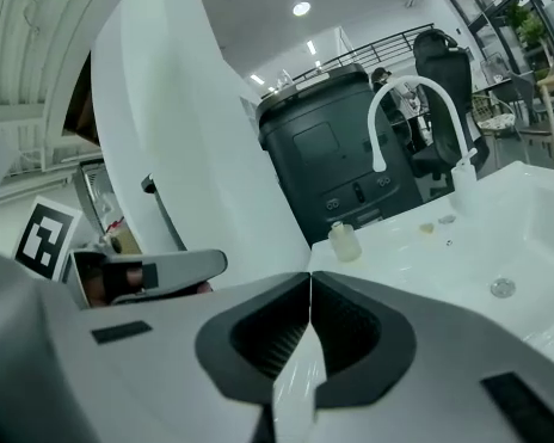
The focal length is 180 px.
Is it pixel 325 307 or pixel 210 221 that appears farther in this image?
pixel 210 221

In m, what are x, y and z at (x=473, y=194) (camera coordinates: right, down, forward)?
(0.438, -0.039, 0.259)

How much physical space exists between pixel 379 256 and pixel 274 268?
0.25 m

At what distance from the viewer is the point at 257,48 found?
143.89 inches

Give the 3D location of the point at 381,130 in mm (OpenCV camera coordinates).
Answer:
(405, -349, 567)

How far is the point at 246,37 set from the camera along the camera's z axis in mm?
3284

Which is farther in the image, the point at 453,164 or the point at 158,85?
the point at 453,164

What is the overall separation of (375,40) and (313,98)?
5.77 m

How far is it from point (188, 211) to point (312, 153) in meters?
0.47

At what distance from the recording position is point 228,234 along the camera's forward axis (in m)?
0.40

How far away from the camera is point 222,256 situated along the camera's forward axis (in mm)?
151

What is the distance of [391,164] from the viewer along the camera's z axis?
597mm

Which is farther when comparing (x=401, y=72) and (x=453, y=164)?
(x=401, y=72)

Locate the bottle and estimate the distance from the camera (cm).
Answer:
[343, 240], 42.5 cm

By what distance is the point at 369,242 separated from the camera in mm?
433

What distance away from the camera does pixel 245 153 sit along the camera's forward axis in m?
0.46

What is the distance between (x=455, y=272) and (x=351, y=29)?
21.019 ft

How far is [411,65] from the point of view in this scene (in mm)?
2781
